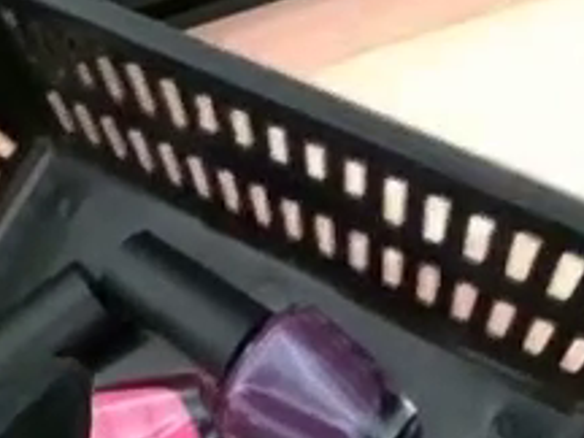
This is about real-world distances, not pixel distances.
pixel (x=469, y=260) to pixel (x=409, y=28) straight line: 6.8 cm
pixel (x=409, y=28) depth: 18.5 cm
nearer to lens (pixel (x=79, y=155) / pixel (x=120, y=423)): pixel (x=120, y=423)
depth at pixel (x=469, y=260): 13.7 cm
